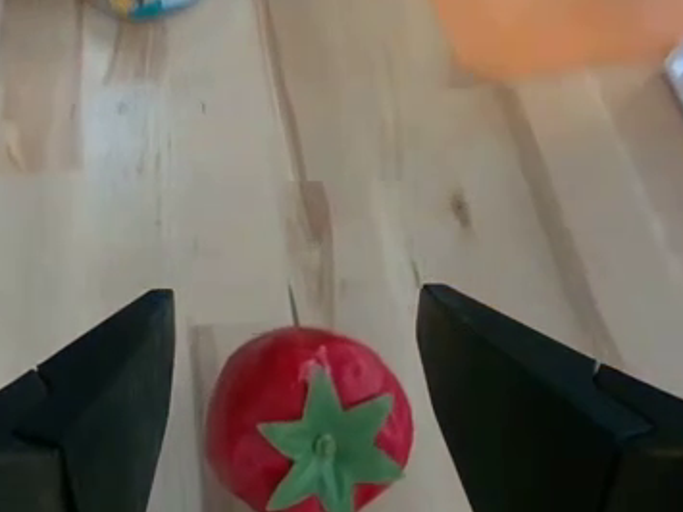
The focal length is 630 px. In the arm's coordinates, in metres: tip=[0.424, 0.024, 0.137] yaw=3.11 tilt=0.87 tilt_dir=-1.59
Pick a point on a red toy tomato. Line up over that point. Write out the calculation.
Red toy tomato: pixel (306, 412)
Where the gripper would land: (291, 417)
Error right in the image ≈ 0.005 m
Error up in the image ≈ 0.001 m
Image right, in the arm's axes = (cos(yaw), sin(yaw)) = (cos(3.11), sin(3.11)) = (-1.000, 0.032)
Image up, in the arm's axes = (-sin(yaw), cos(yaw)) = (-0.032, -1.000)
Move = error right × image right + error up × image up = 0.005 × (-1.000, 0.032) + 0.001 × (-0.032, -1.000) = (-0.005, -0.001) m
Goal = tip + move = (0.424, 0.024) + (-0.005, -0.001) = (0.419, 0.023) m
Distance to move = √((-0.005)² + (-0.001)²) = 0.005 m
Lined up to begin with (within 0.02 m)? 0.005 < 0.02, so yes
